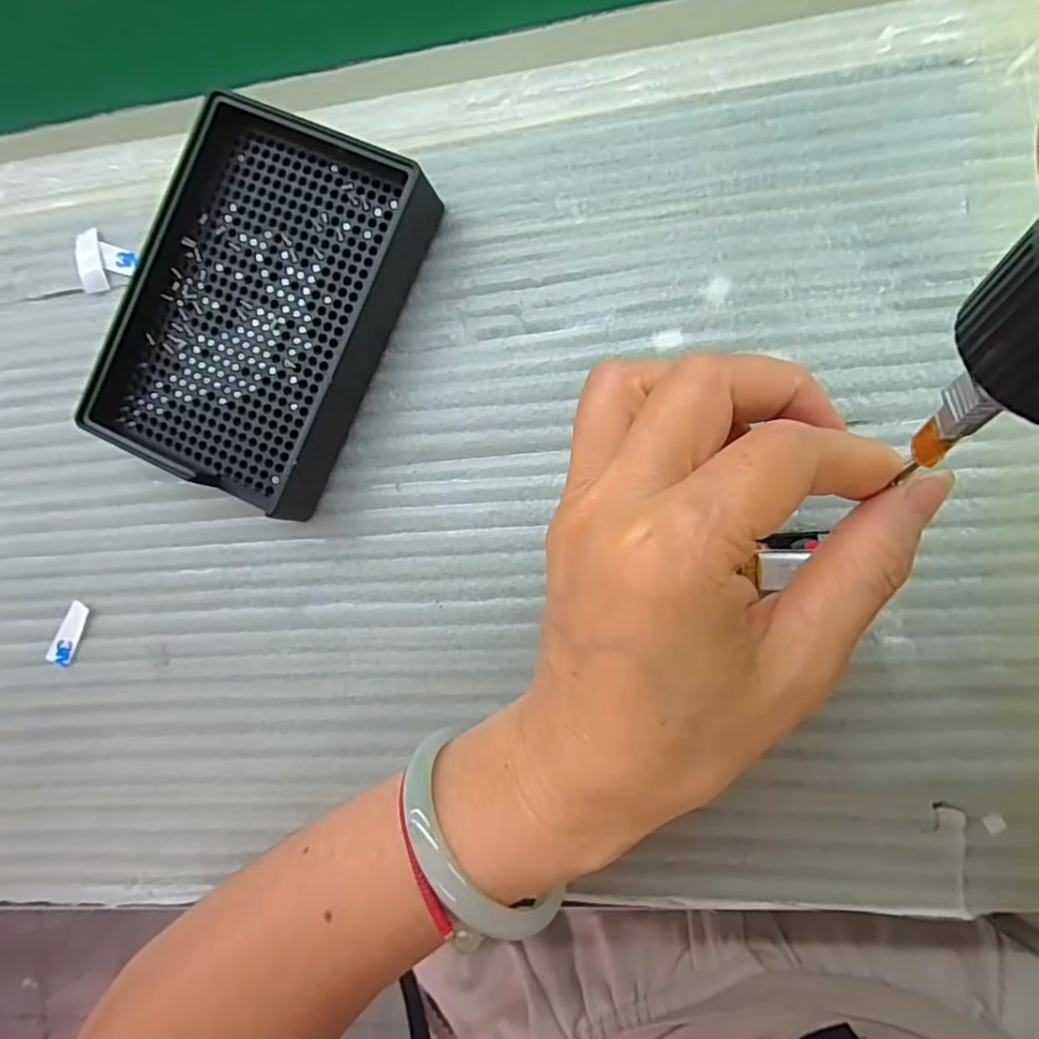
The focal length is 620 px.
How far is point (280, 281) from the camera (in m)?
0.224
